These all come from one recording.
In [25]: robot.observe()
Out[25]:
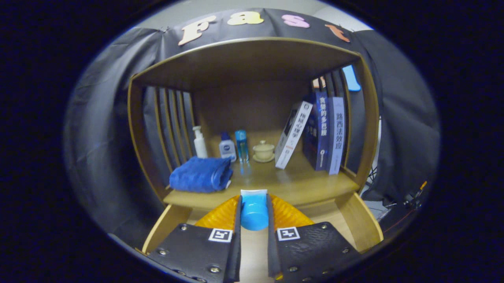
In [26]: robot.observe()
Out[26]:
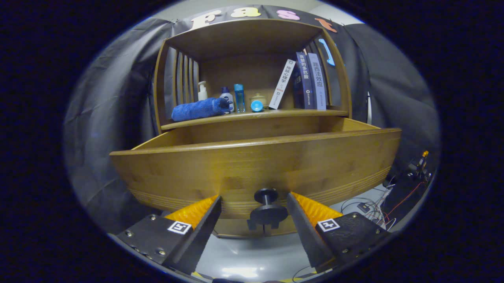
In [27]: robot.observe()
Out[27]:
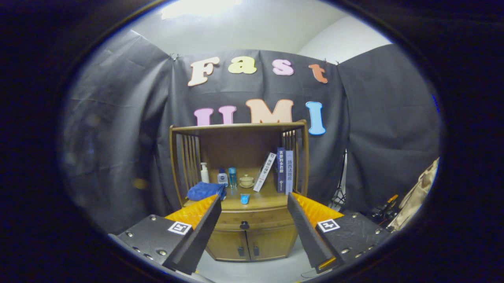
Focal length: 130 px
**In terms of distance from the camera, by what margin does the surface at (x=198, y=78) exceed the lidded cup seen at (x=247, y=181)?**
approximately 6.4 in

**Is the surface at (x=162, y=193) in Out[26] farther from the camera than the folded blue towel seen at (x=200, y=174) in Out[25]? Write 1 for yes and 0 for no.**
0

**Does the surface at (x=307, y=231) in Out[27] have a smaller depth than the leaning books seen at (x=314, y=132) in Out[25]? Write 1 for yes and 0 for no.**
1

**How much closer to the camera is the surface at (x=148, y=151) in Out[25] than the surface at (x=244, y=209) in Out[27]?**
8.8 in

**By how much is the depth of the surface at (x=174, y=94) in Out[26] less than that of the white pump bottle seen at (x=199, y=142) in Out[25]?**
4.5 in

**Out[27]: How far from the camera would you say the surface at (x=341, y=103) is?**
approximately 37.0 in

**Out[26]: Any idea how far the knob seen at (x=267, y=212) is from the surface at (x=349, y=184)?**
approximately 5.1 in

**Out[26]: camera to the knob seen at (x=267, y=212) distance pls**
approximately 4.4 in

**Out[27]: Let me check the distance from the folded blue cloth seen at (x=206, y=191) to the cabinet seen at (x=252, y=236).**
approximately 12.5 in

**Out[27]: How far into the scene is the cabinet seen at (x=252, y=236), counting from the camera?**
approximately 17.3 in

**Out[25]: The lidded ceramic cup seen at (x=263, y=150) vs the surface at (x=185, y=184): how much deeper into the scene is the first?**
approximately 6.4 in

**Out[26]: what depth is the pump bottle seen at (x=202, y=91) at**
approximately 19.0 in

